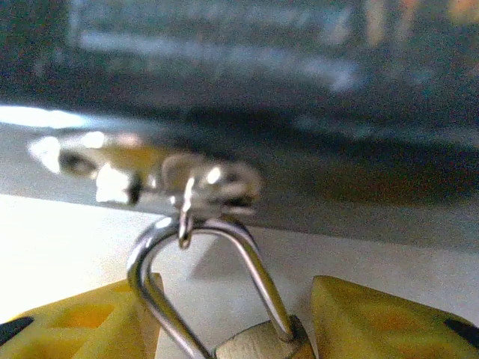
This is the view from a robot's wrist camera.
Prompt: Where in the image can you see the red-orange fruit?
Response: I don't see the red-orange fruit anywhere in the frame.

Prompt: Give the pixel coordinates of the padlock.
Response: 258,346

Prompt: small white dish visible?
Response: No

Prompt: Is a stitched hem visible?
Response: No

